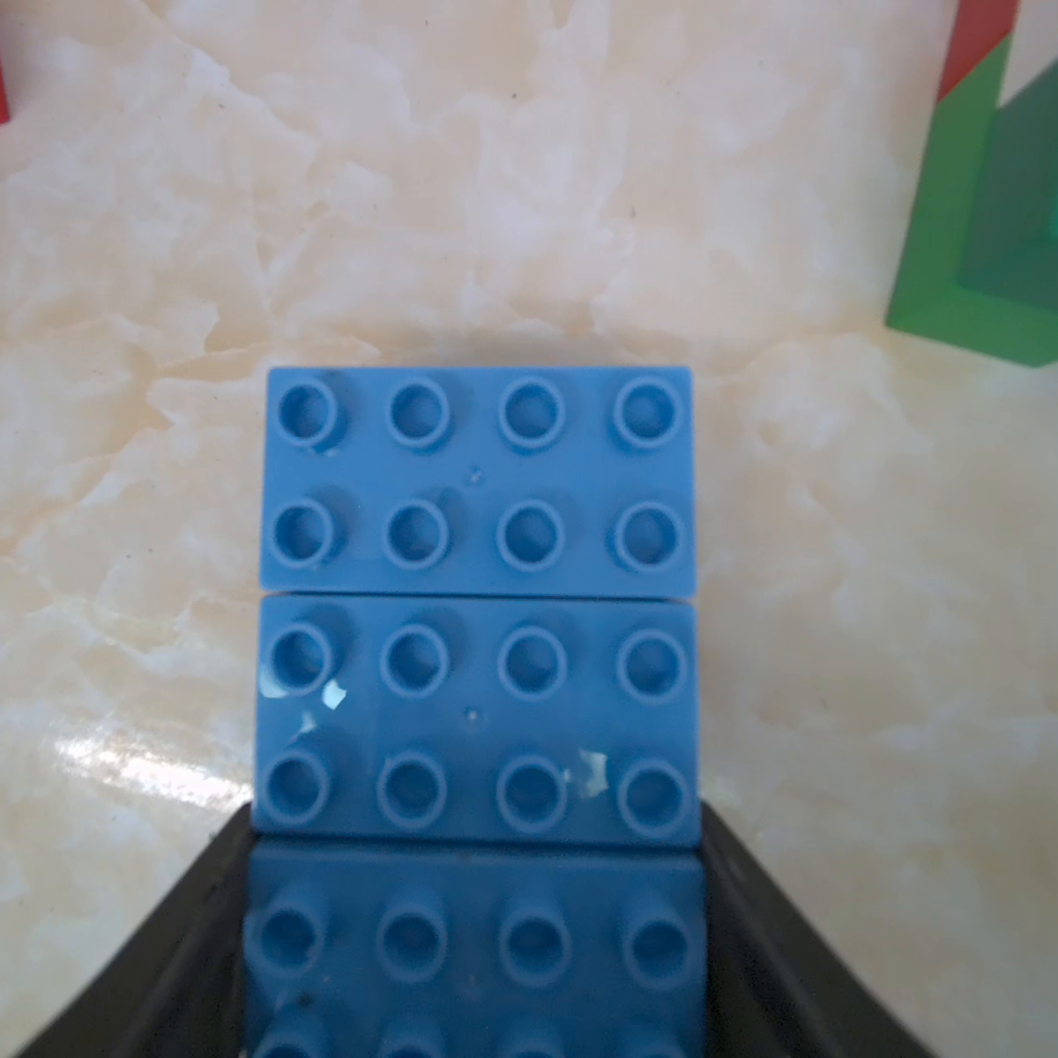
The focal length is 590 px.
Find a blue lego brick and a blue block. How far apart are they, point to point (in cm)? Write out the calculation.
Blue lego brick: pixel (447, 479), depth ≈ 8.4 cm
Blue block: pixel (447, 718), depth ≈ 8.1 cm
Gap across the image ≈ 3.1 cm
Depth gap = 8.4 − 8.1 = 0.3 cm
Distance = √(gap across the image² + depth gap²) = √(3.1² + 0.3²) = 3.1 cm
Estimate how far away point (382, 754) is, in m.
0.081
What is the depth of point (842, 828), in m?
0.118
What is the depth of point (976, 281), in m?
0.104
